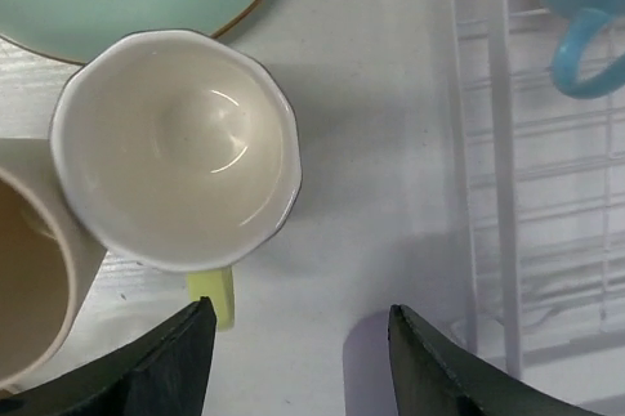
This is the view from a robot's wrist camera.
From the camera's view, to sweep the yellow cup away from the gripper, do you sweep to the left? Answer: yes
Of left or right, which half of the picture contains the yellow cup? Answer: left
